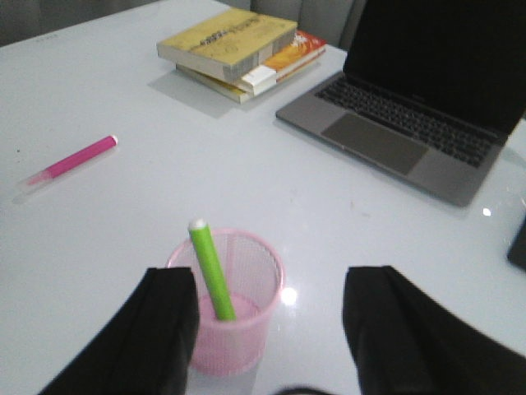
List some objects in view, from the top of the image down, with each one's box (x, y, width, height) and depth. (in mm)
- gray laptop: [276, 0, 250, 206], 666 mm
- yellow book: [157, 8, 140, 74], 640 mm
- orange book: [233, 30, 93, 65], 727 mm
- yellow book: [176, 64, 78, 40], 640 mm
- pink marker: [18, 136, 100, 57], 478 mm
- black object: [508, 217, 18, 53], 468 mm
- green marker: [188, 219, 48, 102], 304 mm
- pink mesh cup: [166, 229, 118, 147], 346 mm
- black object: [343, 266, 183, 129], 86 mm
- black object: [39, 267, 160, 128], 81 mm

